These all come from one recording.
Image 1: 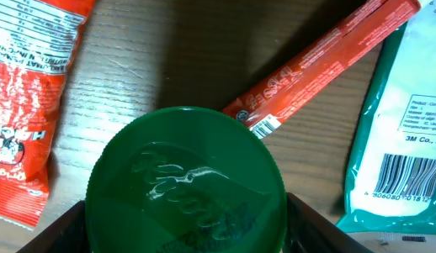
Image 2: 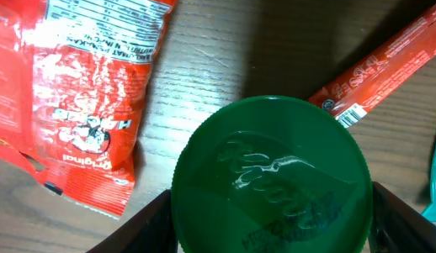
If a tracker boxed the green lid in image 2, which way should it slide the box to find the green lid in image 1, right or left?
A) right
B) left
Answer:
B
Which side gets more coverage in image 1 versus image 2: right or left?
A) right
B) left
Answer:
A
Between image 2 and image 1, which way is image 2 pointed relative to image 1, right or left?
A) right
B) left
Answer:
B
